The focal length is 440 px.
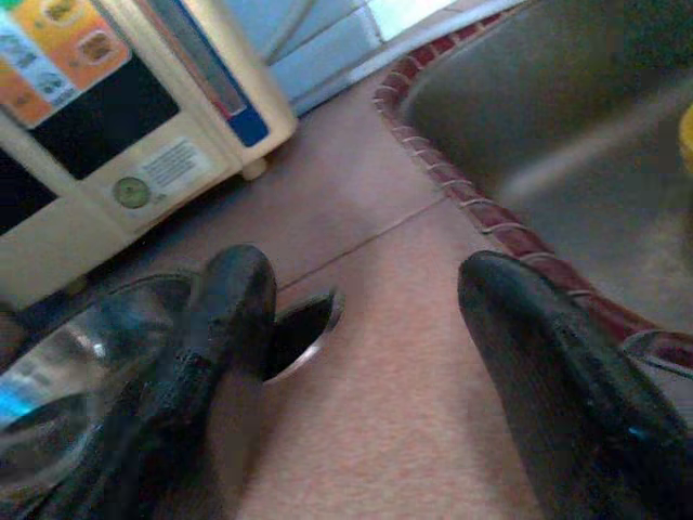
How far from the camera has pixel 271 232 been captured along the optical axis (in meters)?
0.23

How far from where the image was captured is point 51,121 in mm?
220

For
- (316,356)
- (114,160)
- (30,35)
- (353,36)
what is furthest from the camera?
(353,36)

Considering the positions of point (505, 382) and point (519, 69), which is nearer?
point (505, 382)

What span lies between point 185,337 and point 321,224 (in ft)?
0.49

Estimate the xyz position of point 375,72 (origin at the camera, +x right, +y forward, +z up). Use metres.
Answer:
(0.020, 0.337, 0.146)

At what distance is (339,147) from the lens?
0.886 feet

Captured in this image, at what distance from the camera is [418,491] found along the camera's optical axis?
10.0cm

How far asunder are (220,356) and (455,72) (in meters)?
0.31

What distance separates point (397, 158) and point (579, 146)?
0.688 ft

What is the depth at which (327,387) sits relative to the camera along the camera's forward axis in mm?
136

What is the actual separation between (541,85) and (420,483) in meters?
0.33

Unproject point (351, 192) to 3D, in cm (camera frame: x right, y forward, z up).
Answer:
(0.1, 22.3, 3.5)

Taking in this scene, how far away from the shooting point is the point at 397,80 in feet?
1.03

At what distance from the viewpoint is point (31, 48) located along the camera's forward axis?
0.20 meters

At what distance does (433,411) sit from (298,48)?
1.141 ft

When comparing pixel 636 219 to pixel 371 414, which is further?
pixel 636 219

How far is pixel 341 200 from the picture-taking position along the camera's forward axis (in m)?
0.22

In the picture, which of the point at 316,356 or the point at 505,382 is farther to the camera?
the point at 316,356

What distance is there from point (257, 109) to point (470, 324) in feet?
0.62

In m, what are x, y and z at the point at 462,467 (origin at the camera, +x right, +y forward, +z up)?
(0.026, 0.099, -0.048)

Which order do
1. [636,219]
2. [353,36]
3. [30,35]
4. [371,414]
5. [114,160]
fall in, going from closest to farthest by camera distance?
[371,414] < [30,35] < [114,160] < [636,219] < [353,36]

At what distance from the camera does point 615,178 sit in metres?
0.33
